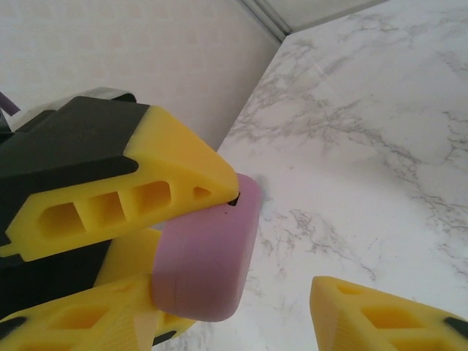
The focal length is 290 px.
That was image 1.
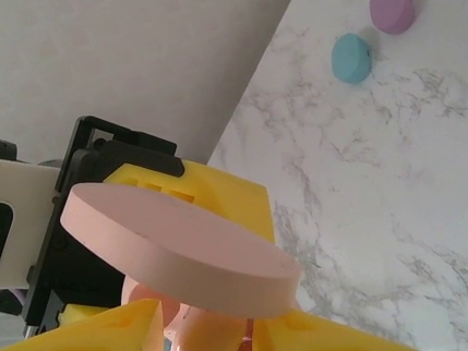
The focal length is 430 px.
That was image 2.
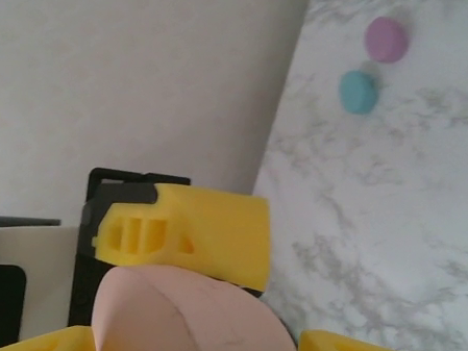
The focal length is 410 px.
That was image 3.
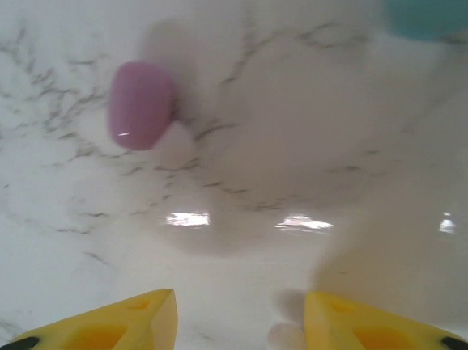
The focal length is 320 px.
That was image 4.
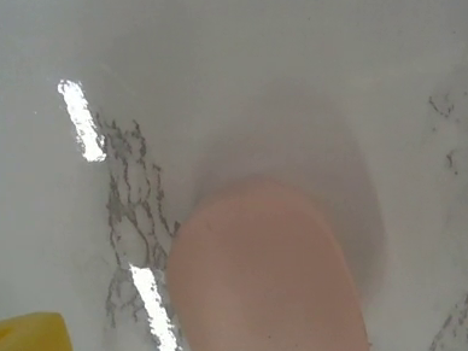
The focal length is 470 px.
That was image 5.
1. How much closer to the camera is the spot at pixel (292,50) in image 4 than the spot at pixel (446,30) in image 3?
39.9 centimeters
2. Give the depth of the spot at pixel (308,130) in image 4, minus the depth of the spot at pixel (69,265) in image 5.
-5.8 centimeters
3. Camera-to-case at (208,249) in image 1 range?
8.2 centimeters
